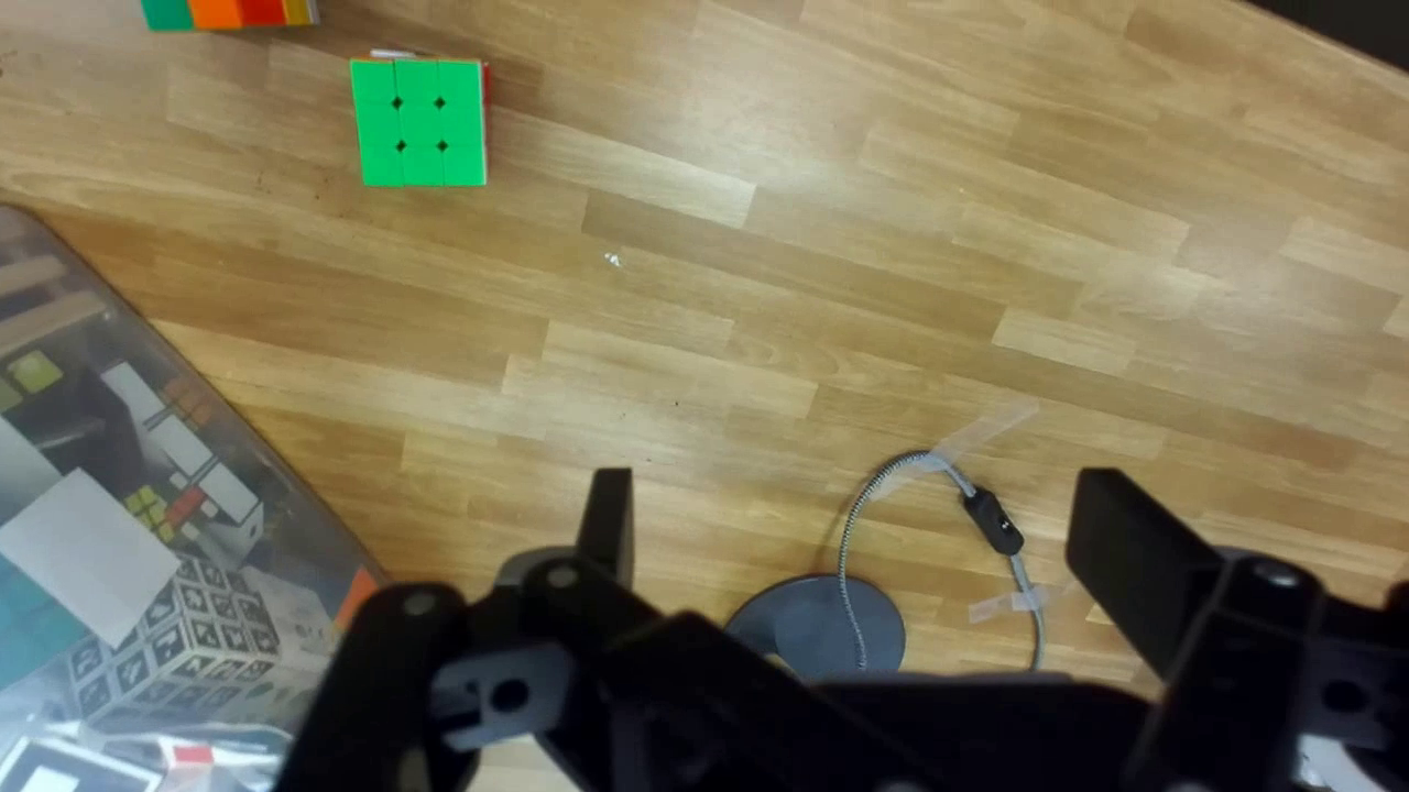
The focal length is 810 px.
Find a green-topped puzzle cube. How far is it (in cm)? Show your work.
Location: (418, 97)
Endpoints: (356, 123), (486, 121)
Size in the image = √((486 - 356)² + (123 - 121)²) = 130 px
True size ≈ 5.8 cm
Depth = focal length · true size / size in the image = 810 · 5.8 / 130 = 36.1 cm
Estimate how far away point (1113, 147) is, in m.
0.49
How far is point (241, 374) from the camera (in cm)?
47.3
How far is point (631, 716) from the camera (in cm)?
9.4
